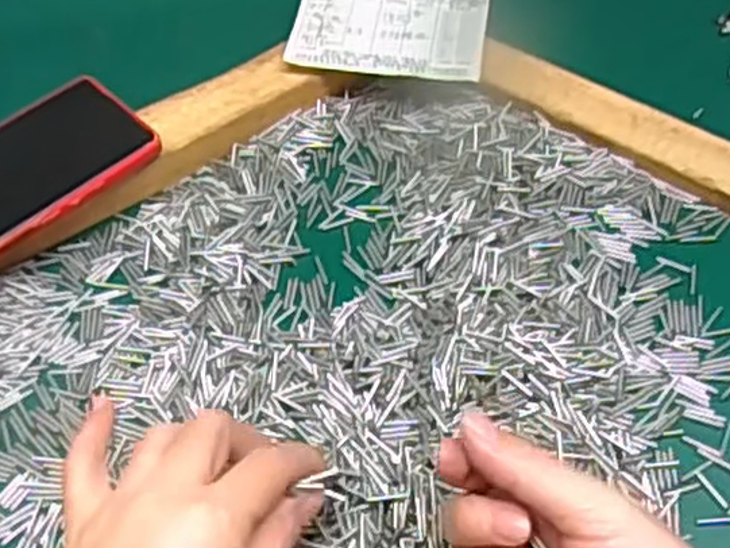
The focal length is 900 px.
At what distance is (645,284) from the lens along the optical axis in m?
0.445

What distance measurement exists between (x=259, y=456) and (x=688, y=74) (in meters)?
0.360

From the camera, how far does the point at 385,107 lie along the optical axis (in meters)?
0.517

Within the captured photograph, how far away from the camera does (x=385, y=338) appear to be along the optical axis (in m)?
0.420

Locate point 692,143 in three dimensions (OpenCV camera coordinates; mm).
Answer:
(172, -68, 478)

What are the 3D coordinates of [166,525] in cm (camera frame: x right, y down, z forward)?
(-6.5, 8.2, 29.3)

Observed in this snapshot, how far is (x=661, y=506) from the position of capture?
0.378 meters

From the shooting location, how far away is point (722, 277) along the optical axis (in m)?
0.446

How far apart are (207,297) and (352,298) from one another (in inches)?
2.80

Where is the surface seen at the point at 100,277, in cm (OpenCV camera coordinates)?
(-13.4, 0.2, 45.2)

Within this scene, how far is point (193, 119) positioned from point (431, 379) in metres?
0.197

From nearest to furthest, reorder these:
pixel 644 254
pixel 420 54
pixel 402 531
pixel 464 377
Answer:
pixel 402 531, pixel 464 377, pixel 644 254, pixel 420 54

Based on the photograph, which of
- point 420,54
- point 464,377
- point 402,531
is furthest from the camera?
point 420,54

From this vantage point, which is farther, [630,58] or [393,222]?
[630,58]

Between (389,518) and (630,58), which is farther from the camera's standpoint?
(630,58)

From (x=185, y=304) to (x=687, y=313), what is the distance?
0.241 metres

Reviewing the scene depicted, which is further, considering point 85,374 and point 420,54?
point 420,54

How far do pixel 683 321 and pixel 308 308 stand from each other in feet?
0.585

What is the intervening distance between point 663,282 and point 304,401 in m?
0.185

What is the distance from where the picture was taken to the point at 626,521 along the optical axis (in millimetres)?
290

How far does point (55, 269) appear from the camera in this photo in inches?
17.90

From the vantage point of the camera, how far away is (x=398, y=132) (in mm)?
507

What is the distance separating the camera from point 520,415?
39.8cm
